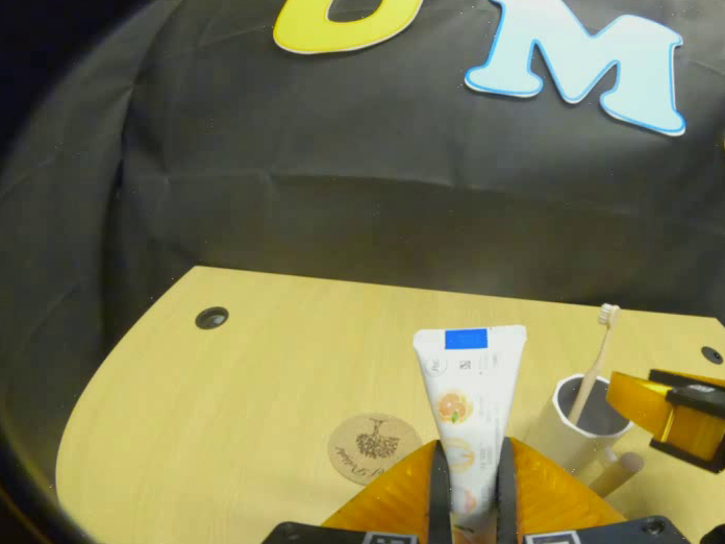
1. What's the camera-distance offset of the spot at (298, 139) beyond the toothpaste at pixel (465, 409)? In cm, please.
Approximately 48.4 centimeters
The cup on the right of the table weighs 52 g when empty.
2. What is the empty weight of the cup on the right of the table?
52 g
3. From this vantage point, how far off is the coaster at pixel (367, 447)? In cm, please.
Approximately 29.7 centimeters
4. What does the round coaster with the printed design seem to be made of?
It seems to be made of cork.
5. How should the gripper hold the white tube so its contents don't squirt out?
Gently, without squeezing hard.
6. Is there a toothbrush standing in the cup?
Yes, there is.
